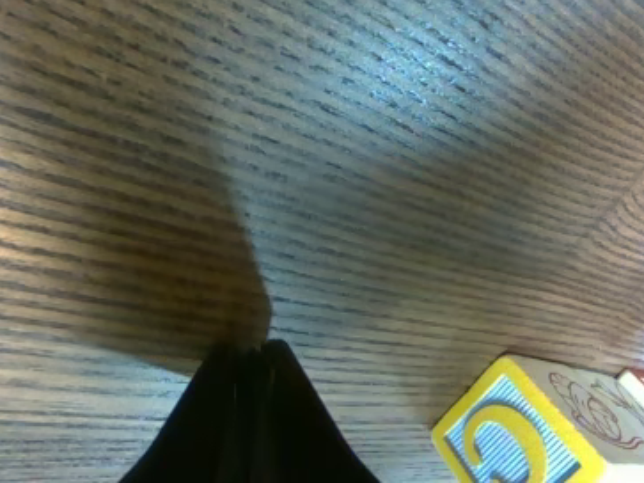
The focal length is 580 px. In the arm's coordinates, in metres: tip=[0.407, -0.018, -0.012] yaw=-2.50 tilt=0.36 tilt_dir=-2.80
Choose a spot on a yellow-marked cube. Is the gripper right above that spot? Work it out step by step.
Yellow-marked cube: pixel (545, 423)
Spot straight below the gripper: (241, 350)
Gap right in the image ~ 0.059 m
Gap up in the image ~ -0.025 m
Image right, in the arm's axes = (cos(yaw), sin(yaw)) = (cos(-2.50), sin(-2.50)) = (-0.801, -0.598)
Image up, in the arm's axes = (-sin(yaw), cos(yaw)) = (0.598, -0.801)
Move = gap right * image right + gap up * image up = 0.059 * (-0.801, -0.598) + (-0.025) * (0.598, -0.801) = (-0.062, -0.015) m
New position = tip + move = (0.407, -0.018) + (-0.062, -0.015) = (0.345, -0.033) m
Distance to move = sqrt((-0.062)**2 + (-0.015)**2) = 0.064 m
Lined up (within 0.02 m)? 0.064 >= 0.02, so no
